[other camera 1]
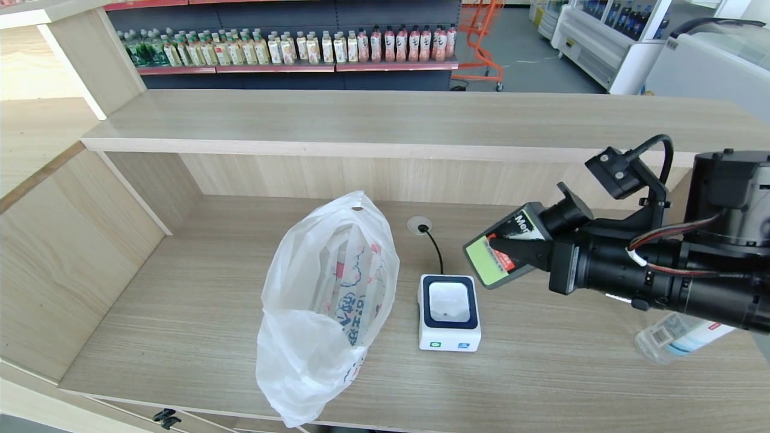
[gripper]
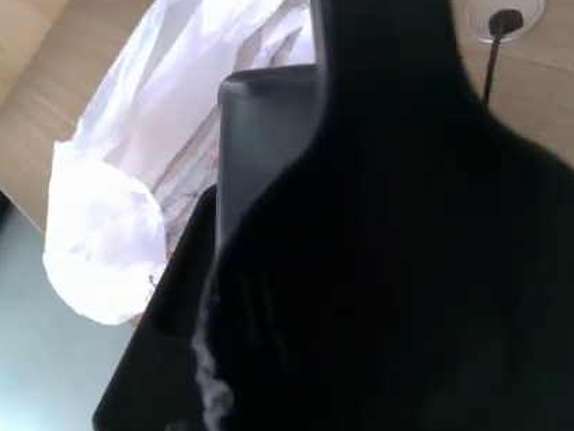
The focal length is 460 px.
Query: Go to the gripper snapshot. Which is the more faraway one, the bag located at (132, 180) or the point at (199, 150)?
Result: The point at (199, 150).
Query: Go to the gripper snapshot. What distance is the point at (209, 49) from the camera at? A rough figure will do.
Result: 0.45 meters.
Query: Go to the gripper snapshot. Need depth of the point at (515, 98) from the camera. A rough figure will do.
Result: 0.37 meters.
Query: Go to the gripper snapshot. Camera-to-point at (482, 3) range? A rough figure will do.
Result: 0.42 meters.
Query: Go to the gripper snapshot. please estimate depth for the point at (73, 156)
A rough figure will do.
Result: 0.38 meters.
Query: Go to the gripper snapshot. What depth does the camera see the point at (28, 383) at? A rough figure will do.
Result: 1.42 meters.
